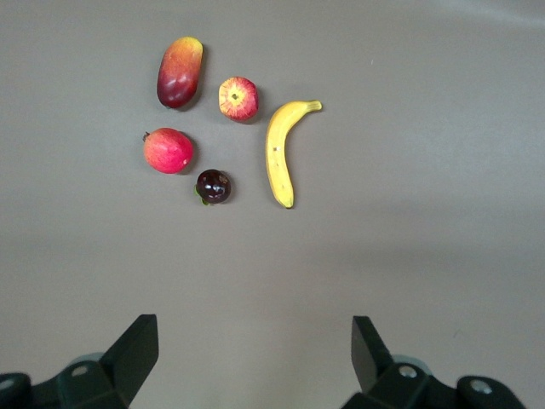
Discarding the one that sits lower in the picture, which of the banana at <292, 111> or the dark fruit at <213, 187> is kept? Answer: The banana.
In an upside-down mirrored copy of this picture, flipped only top to bottom, which half holds the plain pinkish-red round fruit at <167, 148>: left or right? Answer: Left.
If the banana at <292, 111> tows the plain pinkish-red round fruit at <167, 148> behind it, which way is the pair heading in the image, left or right? Answer: Right.
Scanning upward from the bottom edge of the image, which of the dark fruit at <213, 187> or the apple at <239, 101> do you hit first? Answer: The dark fruit.
